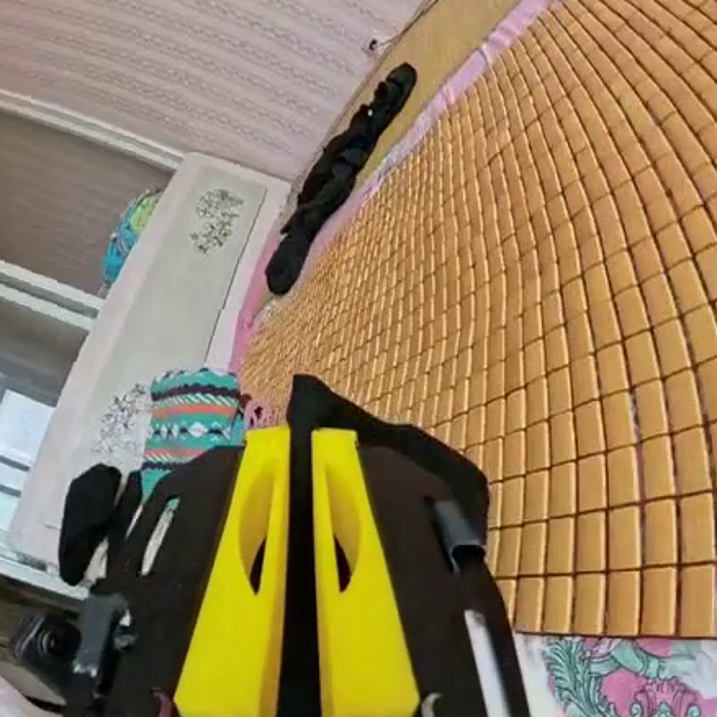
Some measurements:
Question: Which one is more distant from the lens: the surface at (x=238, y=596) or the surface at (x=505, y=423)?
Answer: The surface at (x=505, y=423)

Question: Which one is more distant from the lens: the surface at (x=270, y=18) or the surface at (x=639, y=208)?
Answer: The surface at (x=270, y=18)

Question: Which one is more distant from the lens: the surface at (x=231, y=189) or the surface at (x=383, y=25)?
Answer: The surface at (x=231, y=189)

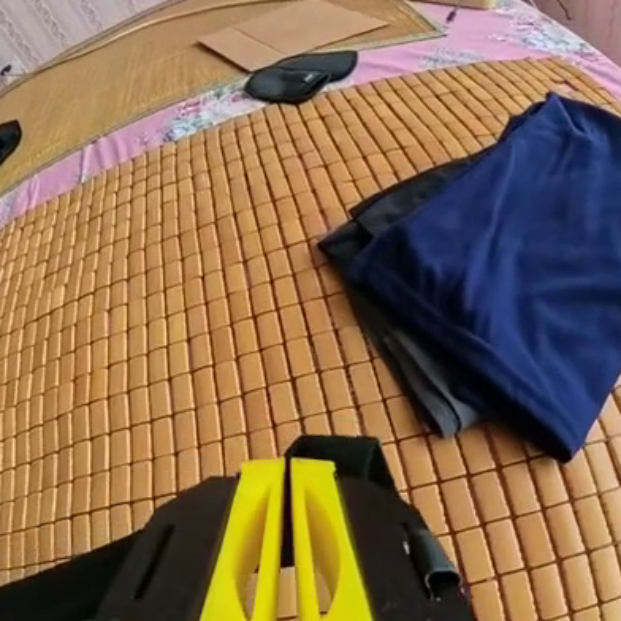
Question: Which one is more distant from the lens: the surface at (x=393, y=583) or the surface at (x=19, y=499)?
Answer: The surface at (x=19, y=499)

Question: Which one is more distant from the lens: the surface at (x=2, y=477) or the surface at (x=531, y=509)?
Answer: The surface at (x=2, y=477)

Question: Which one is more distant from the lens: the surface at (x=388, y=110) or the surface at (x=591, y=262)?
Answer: The surface at (x=388, y=110)

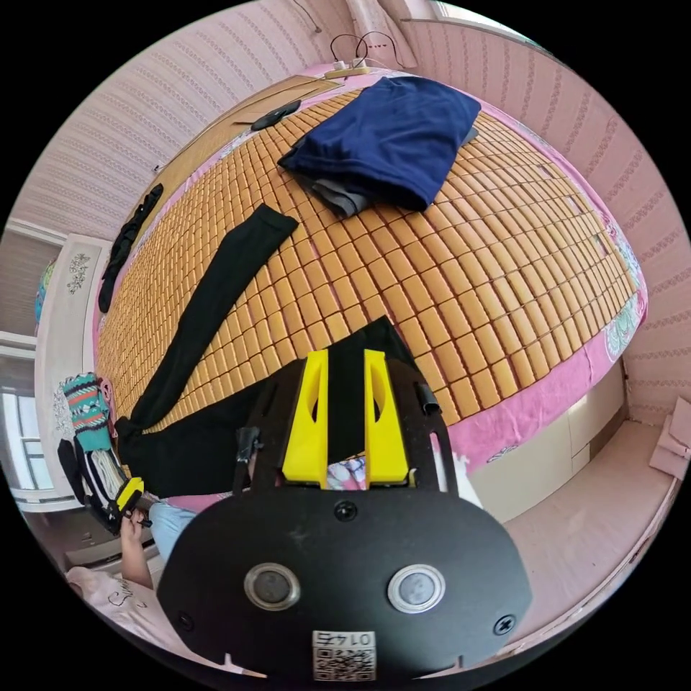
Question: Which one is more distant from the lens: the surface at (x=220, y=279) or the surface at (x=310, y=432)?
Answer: The surface at (x=220, y=279)

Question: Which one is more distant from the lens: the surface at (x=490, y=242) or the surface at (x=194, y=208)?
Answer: The surface at (x=194, y=208)

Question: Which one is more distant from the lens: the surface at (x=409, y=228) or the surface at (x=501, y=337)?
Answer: The surface at (x=409, y=228)

